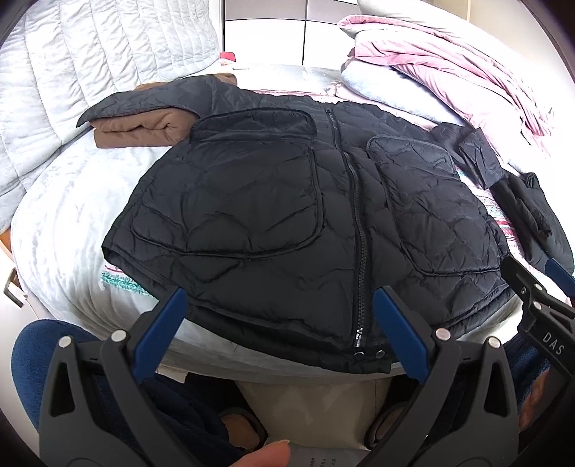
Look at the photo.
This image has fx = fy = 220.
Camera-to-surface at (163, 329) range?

It's roughly 7.6 centimeters from the lens.

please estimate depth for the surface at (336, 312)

Estimated at 16.2 centimeters.

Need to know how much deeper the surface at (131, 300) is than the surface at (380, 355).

About 4.5 centimeters.

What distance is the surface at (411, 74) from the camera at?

45.3 centimeters.

